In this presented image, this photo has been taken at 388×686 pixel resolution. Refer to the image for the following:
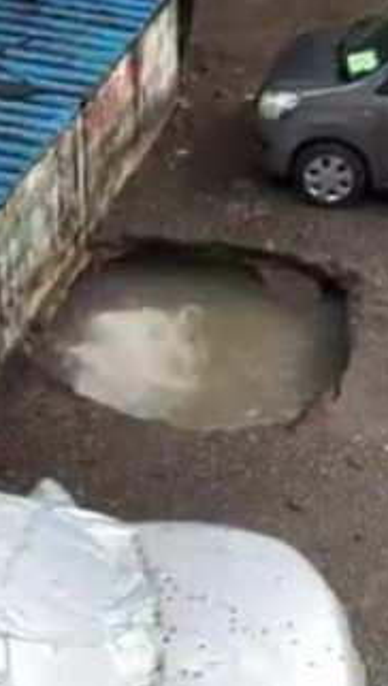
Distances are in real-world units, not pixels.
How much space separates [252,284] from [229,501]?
2587 mm

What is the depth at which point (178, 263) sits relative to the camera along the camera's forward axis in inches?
458

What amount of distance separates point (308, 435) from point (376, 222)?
267cm

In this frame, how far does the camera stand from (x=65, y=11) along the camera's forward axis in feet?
40.0

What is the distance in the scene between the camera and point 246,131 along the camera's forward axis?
13053 millimetres

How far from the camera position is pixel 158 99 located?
42.3 ft

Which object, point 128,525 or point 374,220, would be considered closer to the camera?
point 128,525

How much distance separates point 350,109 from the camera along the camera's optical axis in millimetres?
11684

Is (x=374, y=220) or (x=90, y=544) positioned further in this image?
(x=374, y=220)

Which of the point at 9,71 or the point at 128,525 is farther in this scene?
the point at 9,71

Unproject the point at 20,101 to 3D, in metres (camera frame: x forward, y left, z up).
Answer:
(10.90, 1.19, 1.65)

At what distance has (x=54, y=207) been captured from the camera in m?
10.8

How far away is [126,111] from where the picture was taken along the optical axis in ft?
39.7

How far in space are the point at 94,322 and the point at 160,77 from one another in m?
2.76

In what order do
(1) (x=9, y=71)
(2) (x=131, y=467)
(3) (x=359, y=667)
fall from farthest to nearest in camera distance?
(1) (x=9, y=71)
(2) (x=131, y=467)
(3) (x=359, y=667)

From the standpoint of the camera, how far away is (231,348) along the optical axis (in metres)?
10.8

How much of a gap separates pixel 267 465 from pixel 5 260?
2138 mm

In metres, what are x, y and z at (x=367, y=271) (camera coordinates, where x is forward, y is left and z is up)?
(11.31, -1.26, 0.51)

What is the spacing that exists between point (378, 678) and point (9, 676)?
2.56 metres

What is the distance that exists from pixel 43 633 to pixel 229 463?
130 inches

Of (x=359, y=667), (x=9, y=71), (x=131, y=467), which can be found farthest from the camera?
(x=9, y=71)

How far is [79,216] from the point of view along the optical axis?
1138 centimetres

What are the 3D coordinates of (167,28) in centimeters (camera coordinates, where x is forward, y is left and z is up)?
(1280, 21, 251)
